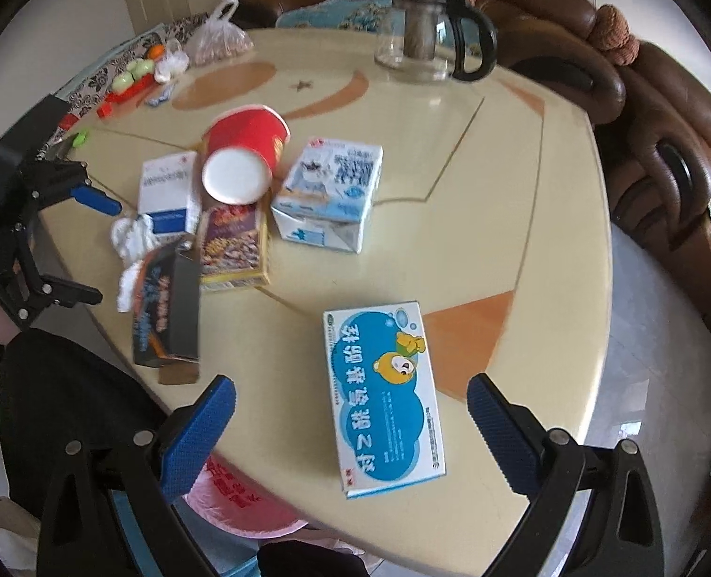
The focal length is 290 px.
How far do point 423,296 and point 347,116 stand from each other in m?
0.243

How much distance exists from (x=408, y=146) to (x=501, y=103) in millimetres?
234

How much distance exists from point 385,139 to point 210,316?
0.807 feet

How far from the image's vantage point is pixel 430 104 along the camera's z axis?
0.325 metres

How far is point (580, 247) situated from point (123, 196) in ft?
1.733

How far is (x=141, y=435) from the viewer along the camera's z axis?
0.208 feet

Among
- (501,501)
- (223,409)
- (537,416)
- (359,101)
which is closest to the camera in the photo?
(223,409)

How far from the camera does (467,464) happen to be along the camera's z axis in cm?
15.4

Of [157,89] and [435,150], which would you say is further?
[157,89]

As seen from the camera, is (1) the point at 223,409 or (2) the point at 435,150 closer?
(1) the point at 223,409

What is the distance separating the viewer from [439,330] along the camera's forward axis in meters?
0.194

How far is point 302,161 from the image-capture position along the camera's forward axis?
0.672 ft

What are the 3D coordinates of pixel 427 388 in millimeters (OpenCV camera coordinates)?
(42, 57, 156)

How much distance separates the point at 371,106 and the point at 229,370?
1.104 ft

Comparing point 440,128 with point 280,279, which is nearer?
point 280,279

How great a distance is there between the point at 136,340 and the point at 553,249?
1.158 ft

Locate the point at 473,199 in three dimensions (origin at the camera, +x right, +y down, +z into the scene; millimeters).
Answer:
(111, -84, 247)

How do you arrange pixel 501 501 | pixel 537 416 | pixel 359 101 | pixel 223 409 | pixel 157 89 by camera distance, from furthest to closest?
pixel 157 89 > pixel 359 101 > pixel 537 416 > pixel 501 501 > pixel 223 409

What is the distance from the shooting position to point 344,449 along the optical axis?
14.0 centimetres

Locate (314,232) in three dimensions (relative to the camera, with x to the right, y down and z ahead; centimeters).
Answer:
(-2.9, -4.1, 20.5)

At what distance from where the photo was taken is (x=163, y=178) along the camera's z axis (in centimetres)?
19.5

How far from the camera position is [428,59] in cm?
32.9

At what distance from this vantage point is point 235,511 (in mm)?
310
